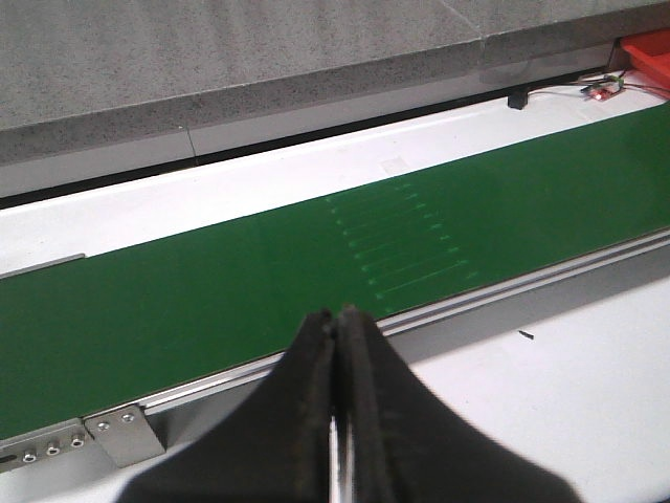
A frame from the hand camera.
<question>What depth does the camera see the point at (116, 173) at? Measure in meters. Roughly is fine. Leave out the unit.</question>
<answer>0.62</answer>
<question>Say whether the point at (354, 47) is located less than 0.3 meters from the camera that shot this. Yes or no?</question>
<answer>No</answer>
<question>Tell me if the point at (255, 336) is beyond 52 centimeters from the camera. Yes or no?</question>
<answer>No</answer>
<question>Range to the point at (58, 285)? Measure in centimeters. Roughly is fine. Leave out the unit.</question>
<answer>41</answer>
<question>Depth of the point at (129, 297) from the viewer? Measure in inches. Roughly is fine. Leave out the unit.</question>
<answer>16</answer>
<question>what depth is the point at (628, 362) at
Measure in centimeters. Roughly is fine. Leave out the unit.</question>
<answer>40</answer>
